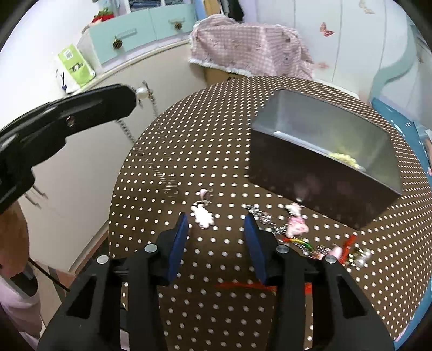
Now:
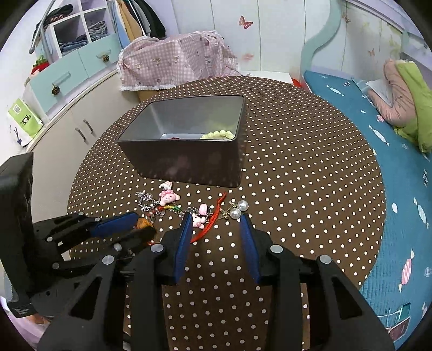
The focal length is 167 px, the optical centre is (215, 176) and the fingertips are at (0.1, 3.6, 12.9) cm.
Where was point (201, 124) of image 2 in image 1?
[321, 137]
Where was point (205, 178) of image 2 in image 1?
[332, 210]
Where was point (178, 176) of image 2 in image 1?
[305, 199]
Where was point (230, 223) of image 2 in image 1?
[352, 272]
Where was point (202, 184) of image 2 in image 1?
[330, 218]
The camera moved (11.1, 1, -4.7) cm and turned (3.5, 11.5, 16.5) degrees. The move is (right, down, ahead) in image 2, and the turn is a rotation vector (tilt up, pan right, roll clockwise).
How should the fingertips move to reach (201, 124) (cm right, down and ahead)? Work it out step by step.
In image 1: (321, 137)
Lens distortion: too large to triangulate
Estimated depth ≈ 24.3 cm
Right of the camera = (x − centre x) × depth / focal length = (201 − 215) × 24.3 / 167 = -2.0 cm
Down from the camera = (y − centre y) × depth / focal length = (124 − 176) × 24.3 / 167 = -7.6 cm
From the fingertips = (right, down, depth) − fingertips = (-2.0, -7.6, 24.3) − (0.1, 3.6, 12.9) = (-2.1, -11.2, 11.4) cm
Is that point where the fingertips would close? no
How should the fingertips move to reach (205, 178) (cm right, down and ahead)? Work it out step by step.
In image 1: (332, 210)
Lens distortion: too large to triangulate
Estimated depth ≈ 18.9 cm
Right of the camera = (x − centre x) × depth / focal length = (205 − 215) × 18.9 / 167 = -1.1 cm
Down from the camera = (y − centre y) × depth / focal length = (178 − 176) × 18.9 / 167 = 0.2 cm
From the fingertips = (right, down, depth) − fingertips = (-1.1, 0.2, 18.9) − (0.1, 3.6, 12.9) = (-1.2, -3.4, 6.0) cm
Is that point where the fingertips would close? no
